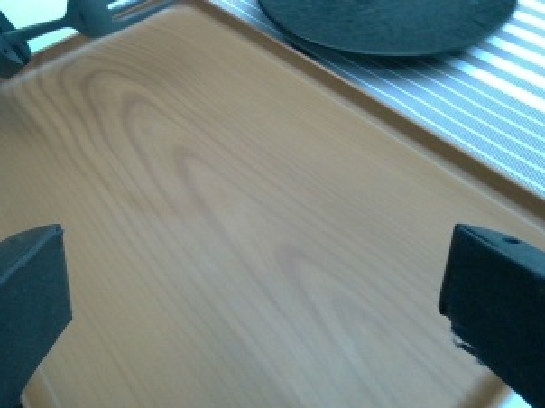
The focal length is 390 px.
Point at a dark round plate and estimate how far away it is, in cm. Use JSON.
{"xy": [376, 27], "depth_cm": 31.2}
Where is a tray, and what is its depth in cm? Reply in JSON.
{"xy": [257, 203], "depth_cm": 23.3}
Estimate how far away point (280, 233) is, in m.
0.22
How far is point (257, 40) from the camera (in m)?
0.32
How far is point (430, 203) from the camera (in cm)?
22.3
